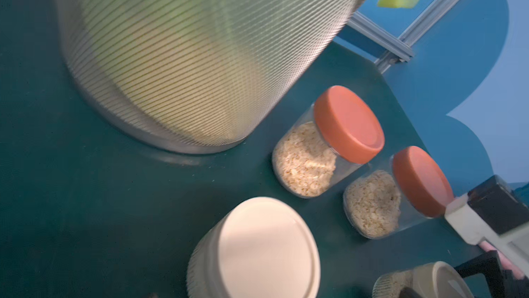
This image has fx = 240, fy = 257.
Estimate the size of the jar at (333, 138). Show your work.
Real span ≈ 12.4 cm
Edge pixels: (285, 187), (367, 105)
Span in the image = √((367 − 285)² + (187 − 105)²) = 116 px
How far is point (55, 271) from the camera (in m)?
0.15
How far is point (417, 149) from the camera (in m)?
0.29
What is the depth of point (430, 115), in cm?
66.8
